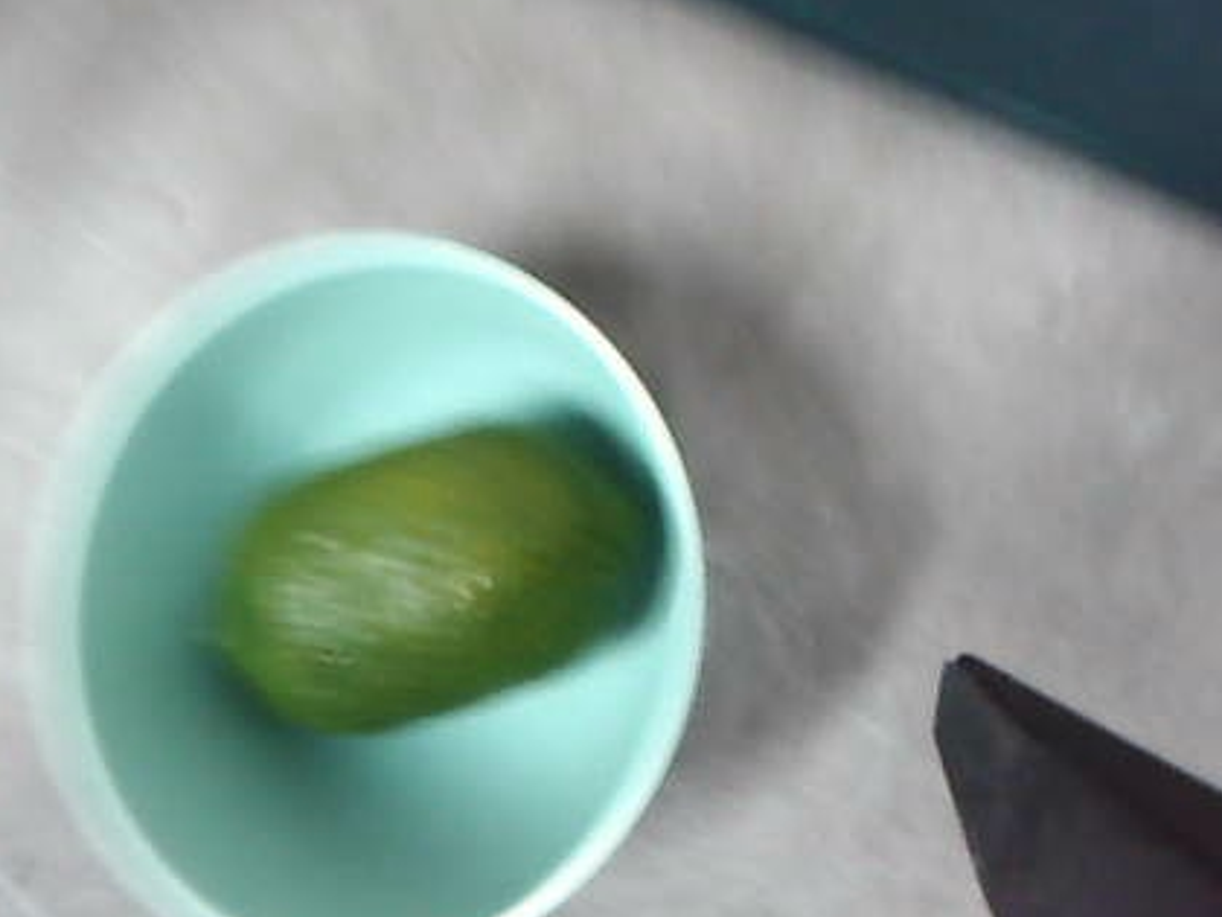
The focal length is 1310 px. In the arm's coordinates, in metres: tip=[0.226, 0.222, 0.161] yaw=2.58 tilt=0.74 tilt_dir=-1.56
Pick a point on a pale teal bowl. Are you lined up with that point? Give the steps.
Pale teal bowl: pixel (446, 834)
Going straight down, the gripper lands at: (781, 701)
Gap right in the picture ≈ -0.056 m
Gap up in the picture ≈ -0.023 m
Picture right, in the arm's axes = (cos(yaw), sin(yaw)) = (cos(2.58), sin(2.58)) = (-0.846, 0.533)
Picture up, in the arm's axes = (-sin(yaw), cos(yaw)) = (-0.533, -0.846)
Move = gap right × picture right + gap up × picture up = -0.056 × (-0.846, 0.533) + (-0.023) × (-0.533, -0.846) = (0.060, -0.010) m
Goal = tip + move = (0.226, 0.222) + (0.060, -0.010) = (0.286, 0.212) m
Distance to move = √(0.060² + (-0.010)²) = 0.061 m
Lined up (within 0.02 m)? 0.061 ≥ 0.02, so no
